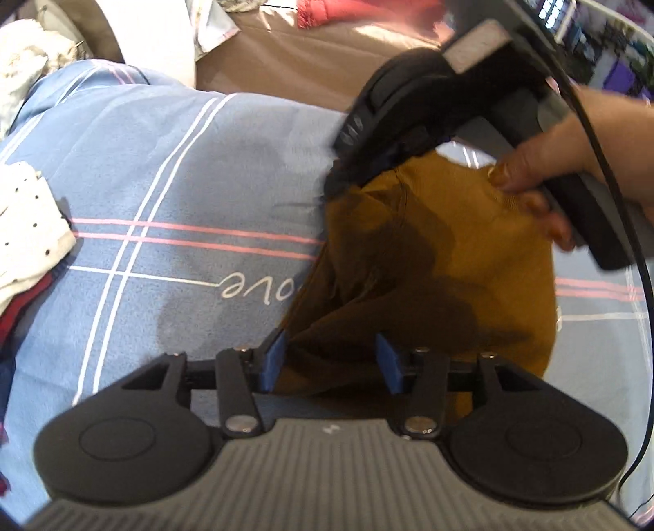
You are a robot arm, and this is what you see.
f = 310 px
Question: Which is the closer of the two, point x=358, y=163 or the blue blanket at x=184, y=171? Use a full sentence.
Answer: In this photo, of point x=358, y=163 and the blue blanket at x=184, y=171, the one closer to the camera is point x=358, y=163.

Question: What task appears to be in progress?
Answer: A brown piece of fabric appears to be handled with the gripper while a handheld device is held against it.

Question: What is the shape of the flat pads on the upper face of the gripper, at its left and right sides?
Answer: Round, like discs.

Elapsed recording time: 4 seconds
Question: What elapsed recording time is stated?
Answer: The stated elapsed recording time is 4 seconds.

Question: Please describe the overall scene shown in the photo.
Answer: A dark gripper with blue-tipped jaws is positioned in front of a piece of brown fabric on a blue cloth with white and red stripes. A hand holds a black and grey handheld device with a cable over the fabric. Other pieces of cloth and assorted items are visible around the edges.

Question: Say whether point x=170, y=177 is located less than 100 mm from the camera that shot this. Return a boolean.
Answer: False

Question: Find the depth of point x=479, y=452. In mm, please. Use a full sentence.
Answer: From where the picture was taken, point x=479, y=452 is about 48 mm away.

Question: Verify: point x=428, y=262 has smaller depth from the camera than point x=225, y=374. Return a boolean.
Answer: False

